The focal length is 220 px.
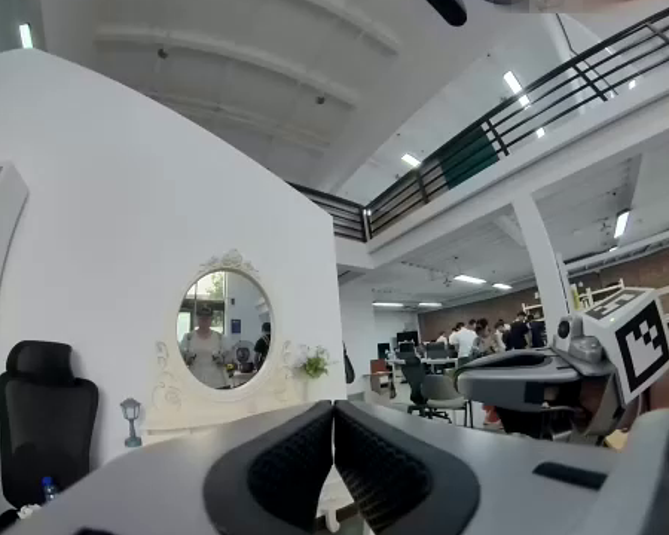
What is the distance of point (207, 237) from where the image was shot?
1041mm

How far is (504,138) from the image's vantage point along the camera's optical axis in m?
2.46

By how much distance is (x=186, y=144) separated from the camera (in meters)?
1.15

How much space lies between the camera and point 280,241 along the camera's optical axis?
1300 millimetres

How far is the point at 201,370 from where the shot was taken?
839 mm

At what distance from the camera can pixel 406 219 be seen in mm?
3309

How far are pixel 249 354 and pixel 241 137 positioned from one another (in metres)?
5.09

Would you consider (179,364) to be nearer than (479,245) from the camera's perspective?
Yes

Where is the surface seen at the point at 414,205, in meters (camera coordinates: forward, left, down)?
(3.411, -1.252, -0.987)

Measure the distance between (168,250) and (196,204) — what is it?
30.4 centimetres

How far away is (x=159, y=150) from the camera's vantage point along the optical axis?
3.405ft

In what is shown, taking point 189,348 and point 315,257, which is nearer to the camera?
point 189,348

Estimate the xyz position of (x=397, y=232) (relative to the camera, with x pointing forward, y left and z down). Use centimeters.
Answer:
(338.5, -97.0, -54.5)

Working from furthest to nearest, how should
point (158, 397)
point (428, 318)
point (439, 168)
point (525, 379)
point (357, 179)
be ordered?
1. point (428, 318)
2. point (357, 179)
3. point (439, 168)
4. point (158, 397)
5. point (525, 379)

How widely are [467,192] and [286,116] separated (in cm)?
379.5

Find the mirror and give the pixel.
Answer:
(225, 330)

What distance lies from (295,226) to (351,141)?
387.1 cm

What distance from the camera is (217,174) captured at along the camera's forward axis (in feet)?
3.95
